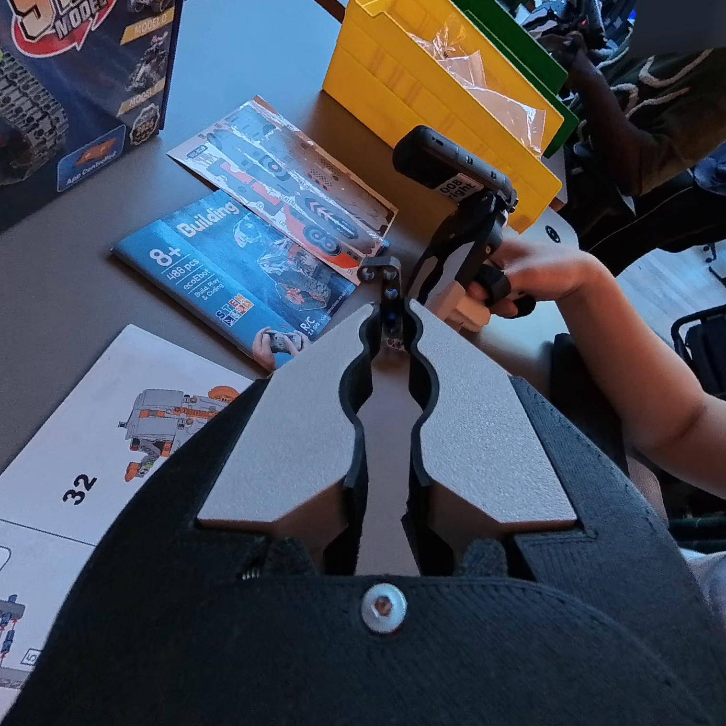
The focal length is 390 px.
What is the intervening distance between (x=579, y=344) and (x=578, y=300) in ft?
0.178

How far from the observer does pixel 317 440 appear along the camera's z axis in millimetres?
81

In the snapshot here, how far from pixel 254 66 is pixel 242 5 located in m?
0.105

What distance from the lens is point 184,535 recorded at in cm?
6.7

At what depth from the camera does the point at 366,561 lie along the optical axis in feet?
0.775

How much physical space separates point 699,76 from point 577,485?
1143mm

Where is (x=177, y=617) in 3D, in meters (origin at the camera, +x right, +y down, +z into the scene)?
(-0.023, 0.032, 0.054)

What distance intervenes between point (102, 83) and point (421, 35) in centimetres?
46.5

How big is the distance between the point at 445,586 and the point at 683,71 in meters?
1.192

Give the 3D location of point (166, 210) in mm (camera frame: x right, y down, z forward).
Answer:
(-130, -102, 264)

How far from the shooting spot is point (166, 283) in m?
0.239

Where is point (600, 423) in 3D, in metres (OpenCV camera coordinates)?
(0.251, 0.064, 0.390)

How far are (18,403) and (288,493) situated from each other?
185mm

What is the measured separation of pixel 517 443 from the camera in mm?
77

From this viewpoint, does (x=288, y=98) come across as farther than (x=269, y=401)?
Yes

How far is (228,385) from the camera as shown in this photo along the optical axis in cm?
23.8

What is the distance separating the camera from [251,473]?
7.6 cm

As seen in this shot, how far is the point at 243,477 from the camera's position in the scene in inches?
2.97

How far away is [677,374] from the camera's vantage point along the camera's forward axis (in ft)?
1.236
